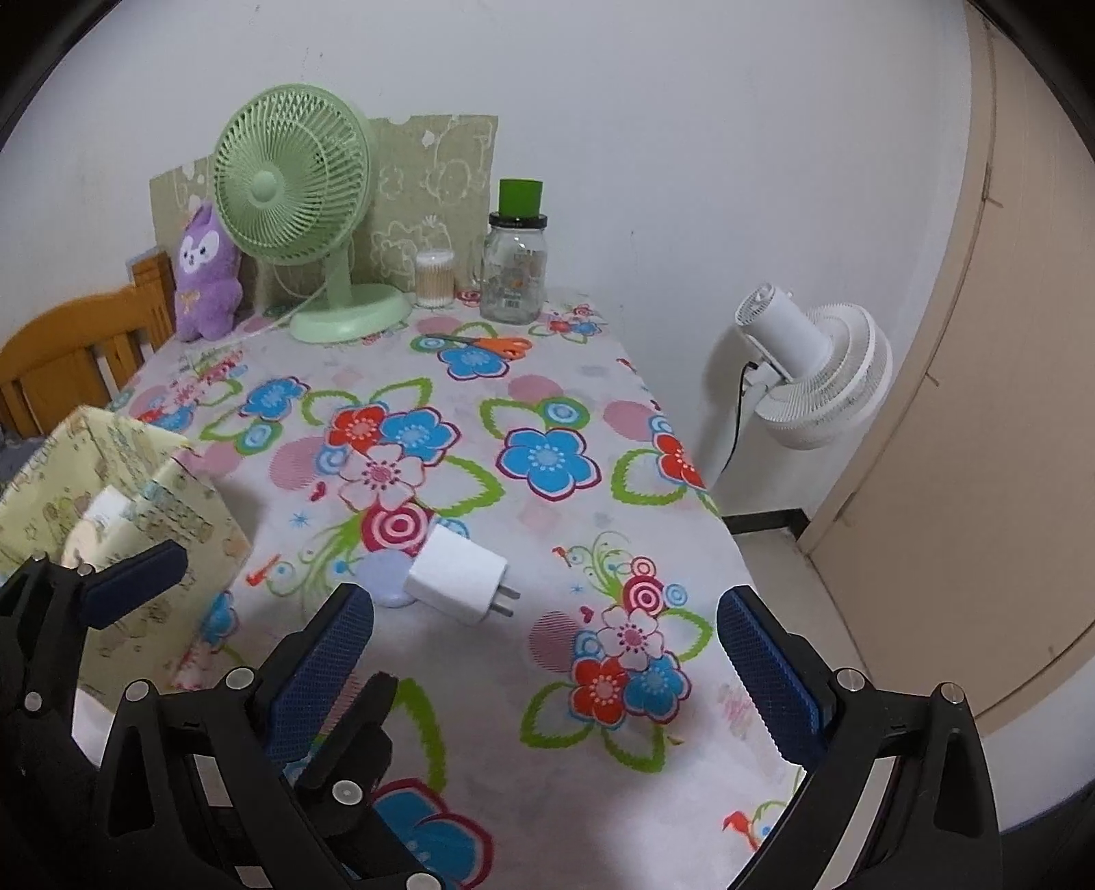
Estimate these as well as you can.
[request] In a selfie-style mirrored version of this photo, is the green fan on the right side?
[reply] yes
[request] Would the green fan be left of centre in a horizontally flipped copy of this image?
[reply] no
